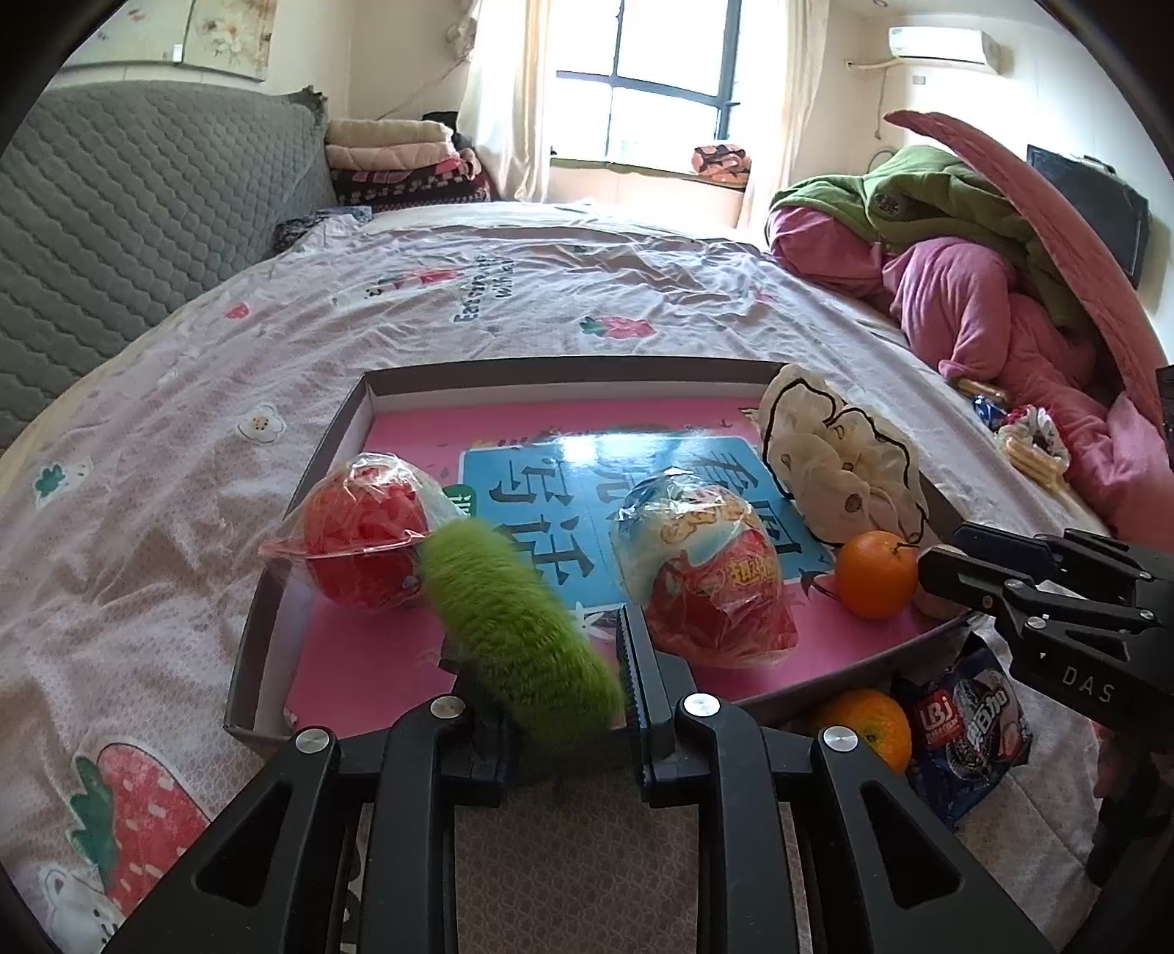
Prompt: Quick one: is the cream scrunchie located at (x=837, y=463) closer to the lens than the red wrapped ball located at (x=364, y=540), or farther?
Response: farther

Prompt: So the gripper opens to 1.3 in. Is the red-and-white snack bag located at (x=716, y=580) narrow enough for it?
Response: nope

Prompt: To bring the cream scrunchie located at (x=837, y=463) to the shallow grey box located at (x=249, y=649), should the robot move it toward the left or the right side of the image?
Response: left

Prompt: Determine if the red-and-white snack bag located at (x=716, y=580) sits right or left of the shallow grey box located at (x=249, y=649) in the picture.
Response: right

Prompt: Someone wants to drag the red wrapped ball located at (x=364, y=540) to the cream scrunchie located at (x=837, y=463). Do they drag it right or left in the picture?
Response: right

